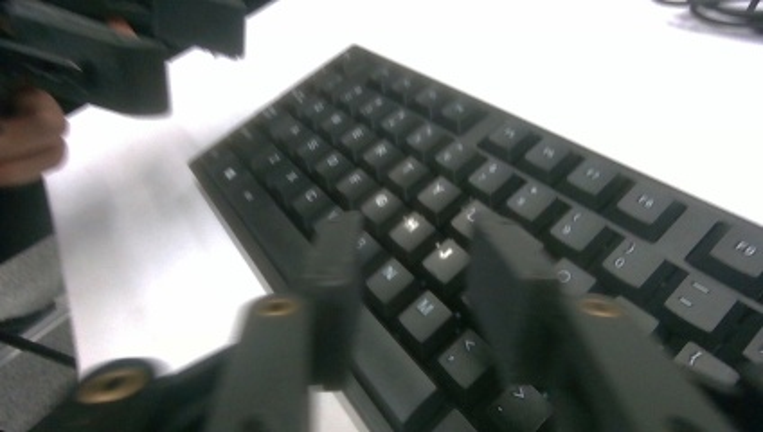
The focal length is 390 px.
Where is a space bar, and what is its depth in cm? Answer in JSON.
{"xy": [402, 389], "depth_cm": 11.7}
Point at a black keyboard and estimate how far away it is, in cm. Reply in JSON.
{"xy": [375, 141], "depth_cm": 18.6}
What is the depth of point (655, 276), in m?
0.115
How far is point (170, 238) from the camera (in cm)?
21.1
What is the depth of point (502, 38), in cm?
24.7
